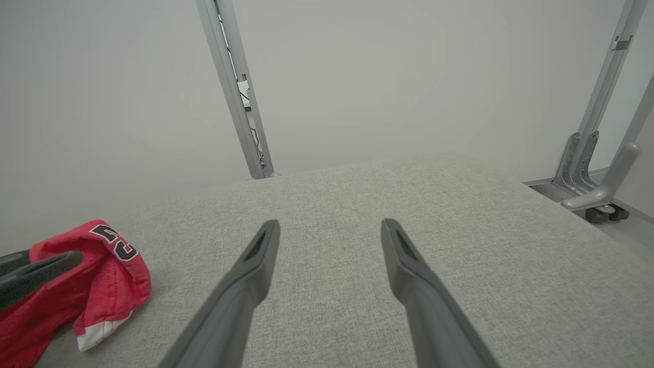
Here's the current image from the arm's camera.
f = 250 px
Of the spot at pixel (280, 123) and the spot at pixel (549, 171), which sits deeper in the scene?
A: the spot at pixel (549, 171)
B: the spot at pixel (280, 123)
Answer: A
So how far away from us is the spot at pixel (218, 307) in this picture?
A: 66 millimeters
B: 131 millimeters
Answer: A
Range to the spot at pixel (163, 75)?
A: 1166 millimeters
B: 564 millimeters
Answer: B
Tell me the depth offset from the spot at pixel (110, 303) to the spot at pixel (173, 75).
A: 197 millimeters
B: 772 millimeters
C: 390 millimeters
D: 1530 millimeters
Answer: C
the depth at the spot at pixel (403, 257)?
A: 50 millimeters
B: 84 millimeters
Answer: B
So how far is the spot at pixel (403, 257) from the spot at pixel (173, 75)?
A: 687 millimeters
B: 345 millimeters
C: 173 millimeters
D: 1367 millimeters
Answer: A
